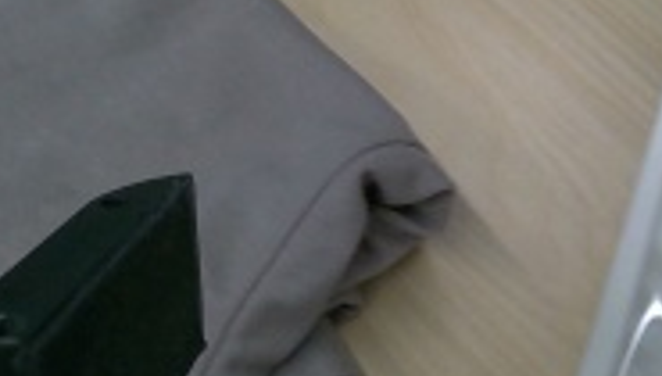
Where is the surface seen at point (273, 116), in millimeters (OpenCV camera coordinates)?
(-17, -22, 242)

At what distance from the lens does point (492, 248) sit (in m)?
0.23

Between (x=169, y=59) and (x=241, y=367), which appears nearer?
(x=241, y=367)

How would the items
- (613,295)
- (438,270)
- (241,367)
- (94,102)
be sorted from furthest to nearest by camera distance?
(94,102), (438,270), (241,367), (613,295)

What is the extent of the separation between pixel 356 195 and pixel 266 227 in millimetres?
25

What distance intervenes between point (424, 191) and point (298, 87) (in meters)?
0.07

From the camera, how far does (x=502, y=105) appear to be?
0.25m

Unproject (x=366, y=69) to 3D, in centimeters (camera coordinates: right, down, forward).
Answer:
(1.3, -4.0, 26.4)

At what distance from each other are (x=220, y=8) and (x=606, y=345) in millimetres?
183

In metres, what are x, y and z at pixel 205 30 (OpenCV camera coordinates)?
(-0.041, -0.053, 0.263)

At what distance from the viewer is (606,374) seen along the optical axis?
0.13m

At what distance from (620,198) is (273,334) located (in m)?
0.11

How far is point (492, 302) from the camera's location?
0.714 feet

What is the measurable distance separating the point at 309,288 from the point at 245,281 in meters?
0.02

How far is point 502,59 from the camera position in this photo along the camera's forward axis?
258 millimetres

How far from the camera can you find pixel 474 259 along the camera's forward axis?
8.84 inches

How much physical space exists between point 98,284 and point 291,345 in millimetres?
125

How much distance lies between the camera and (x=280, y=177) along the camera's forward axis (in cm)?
21.7

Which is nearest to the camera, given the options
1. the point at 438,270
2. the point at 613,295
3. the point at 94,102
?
the point at 613,295

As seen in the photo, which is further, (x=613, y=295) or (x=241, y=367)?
(x=241, y=367)

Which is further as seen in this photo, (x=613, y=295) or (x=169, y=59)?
(x=169, y=59)

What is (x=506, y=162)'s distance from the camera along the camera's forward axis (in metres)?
0.24

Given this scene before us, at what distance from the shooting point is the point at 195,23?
265mm
